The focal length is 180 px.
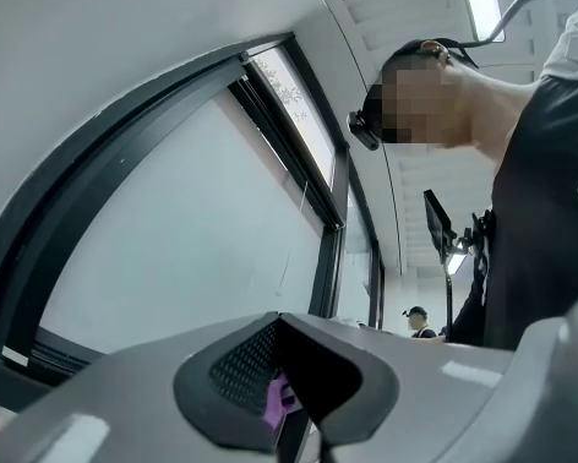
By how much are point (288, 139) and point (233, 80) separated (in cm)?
27.4

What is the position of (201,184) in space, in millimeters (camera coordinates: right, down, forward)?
(-208, -112, 405)

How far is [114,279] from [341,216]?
3.146ft

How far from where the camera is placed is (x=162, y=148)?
31.8 cm

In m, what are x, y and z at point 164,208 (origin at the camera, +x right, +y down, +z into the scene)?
(-0.249, -0.045, 0.324)

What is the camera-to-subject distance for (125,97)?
18.6 cm

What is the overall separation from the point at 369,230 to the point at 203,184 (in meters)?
2.596

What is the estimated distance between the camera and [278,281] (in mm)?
639

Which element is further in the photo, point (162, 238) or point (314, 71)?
point (314, 71)

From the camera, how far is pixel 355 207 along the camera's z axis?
6.882 ft

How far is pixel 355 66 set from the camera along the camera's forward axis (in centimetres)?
101.7

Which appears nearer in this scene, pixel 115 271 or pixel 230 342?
pixel 230 342

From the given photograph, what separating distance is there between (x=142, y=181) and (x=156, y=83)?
18.4 cm

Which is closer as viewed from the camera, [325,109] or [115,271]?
[115,271]

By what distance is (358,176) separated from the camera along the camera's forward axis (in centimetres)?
187.5

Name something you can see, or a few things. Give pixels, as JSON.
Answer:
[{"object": "black shirt", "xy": [552, 219]}, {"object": "dark-framed glass window", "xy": [192, 234]}]

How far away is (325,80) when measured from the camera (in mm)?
1145

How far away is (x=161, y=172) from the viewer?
1.046ft
